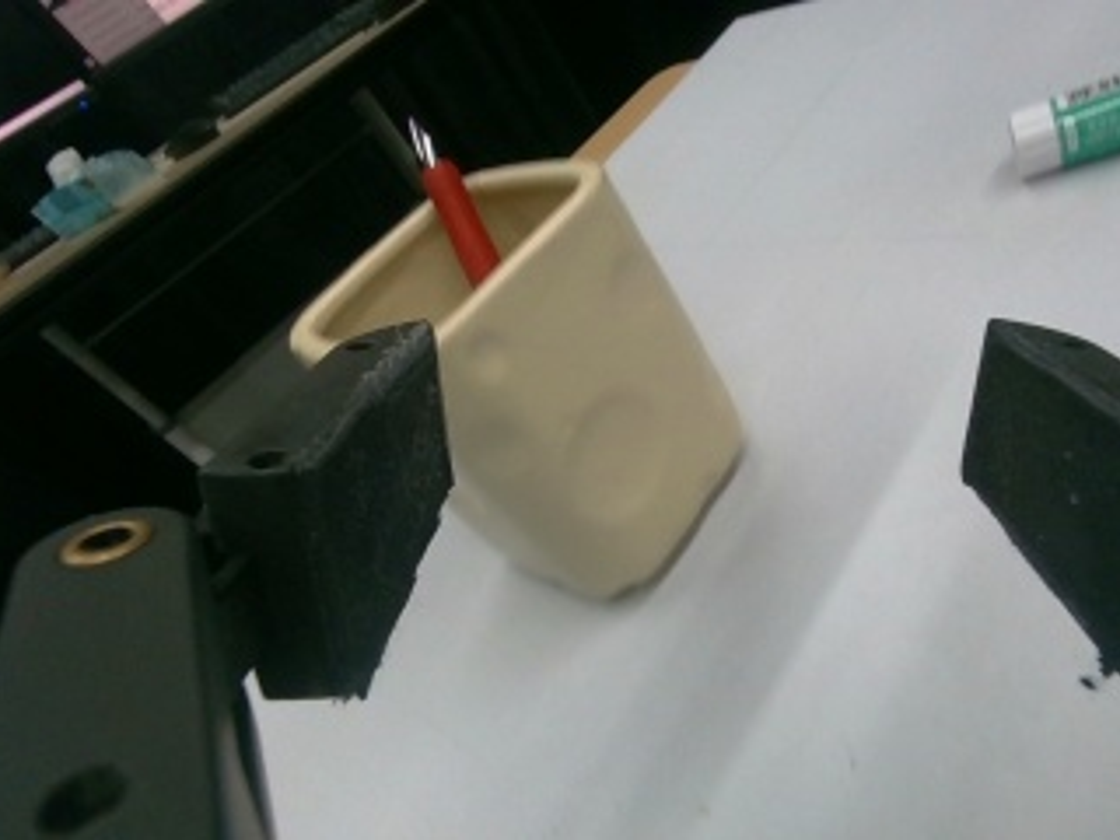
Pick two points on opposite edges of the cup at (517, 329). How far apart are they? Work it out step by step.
Physical size ≈ 12.8 cm
Endpoints: (407, 221), (702, 510)
Size in the image = √((702 - 407)² + (510 - 221)²) = 413 px
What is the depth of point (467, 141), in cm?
209.5
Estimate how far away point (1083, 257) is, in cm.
25.3
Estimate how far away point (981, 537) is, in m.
0.199
